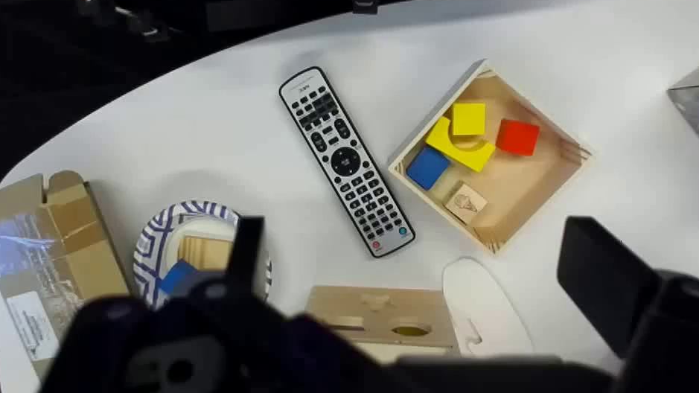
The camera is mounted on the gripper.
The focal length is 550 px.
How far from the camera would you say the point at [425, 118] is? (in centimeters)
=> 56.6 centimeters
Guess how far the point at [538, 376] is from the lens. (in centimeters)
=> 9.8 centimeters
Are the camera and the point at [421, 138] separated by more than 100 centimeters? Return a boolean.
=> False
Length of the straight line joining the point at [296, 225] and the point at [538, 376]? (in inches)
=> 19.8 inches
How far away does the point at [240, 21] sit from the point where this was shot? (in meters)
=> 1.218 meters
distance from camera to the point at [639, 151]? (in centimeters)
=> 56.5 centimeters
